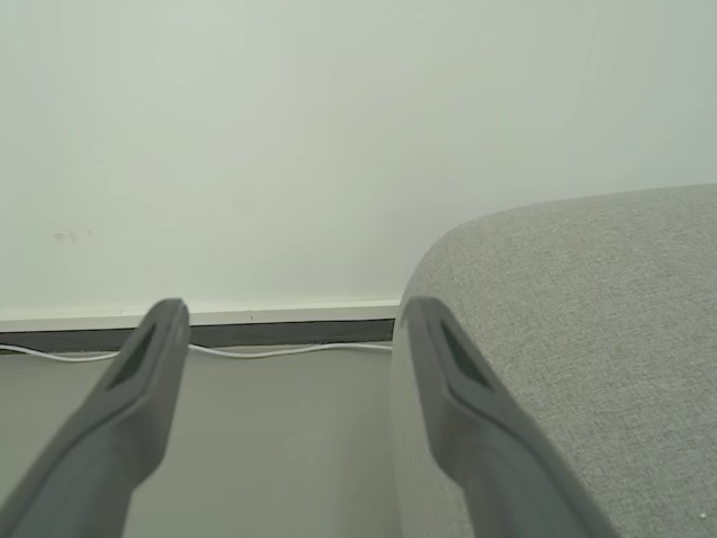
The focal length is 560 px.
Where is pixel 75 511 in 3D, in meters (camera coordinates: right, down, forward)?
(-0.036, 0.031, 0.066)

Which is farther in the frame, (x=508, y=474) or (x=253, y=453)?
(x=253, y=453)

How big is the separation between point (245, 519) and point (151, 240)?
377 mm

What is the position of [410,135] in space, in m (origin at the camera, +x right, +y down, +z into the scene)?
(0.059, -0.156, 0.662)

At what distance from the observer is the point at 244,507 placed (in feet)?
1.922

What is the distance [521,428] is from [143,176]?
0.678 m

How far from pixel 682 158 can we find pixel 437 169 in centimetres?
27.6

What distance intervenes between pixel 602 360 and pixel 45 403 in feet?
2.369

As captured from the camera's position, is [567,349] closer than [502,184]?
Yes

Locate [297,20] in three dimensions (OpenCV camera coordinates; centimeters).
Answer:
(-6.5, -26.6, 58.8)

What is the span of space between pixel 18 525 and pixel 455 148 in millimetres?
652

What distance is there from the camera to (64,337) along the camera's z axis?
31.48 inches

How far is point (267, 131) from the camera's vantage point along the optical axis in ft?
2.137

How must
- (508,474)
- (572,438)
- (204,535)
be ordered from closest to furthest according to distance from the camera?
1. (508,474)
2. (572,438)
3. (204,535)

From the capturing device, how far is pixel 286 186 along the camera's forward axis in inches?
27.23

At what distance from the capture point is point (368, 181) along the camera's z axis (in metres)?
0.692

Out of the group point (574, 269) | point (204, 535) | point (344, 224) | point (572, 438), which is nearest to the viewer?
point (572, 438)

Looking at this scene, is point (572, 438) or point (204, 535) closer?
point (572, 438)

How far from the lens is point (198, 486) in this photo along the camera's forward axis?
0.609m

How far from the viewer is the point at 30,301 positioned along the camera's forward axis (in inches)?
30.51

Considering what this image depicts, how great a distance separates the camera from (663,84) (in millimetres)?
641

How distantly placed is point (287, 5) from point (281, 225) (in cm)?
26.5

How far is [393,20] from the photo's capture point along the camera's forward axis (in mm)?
594
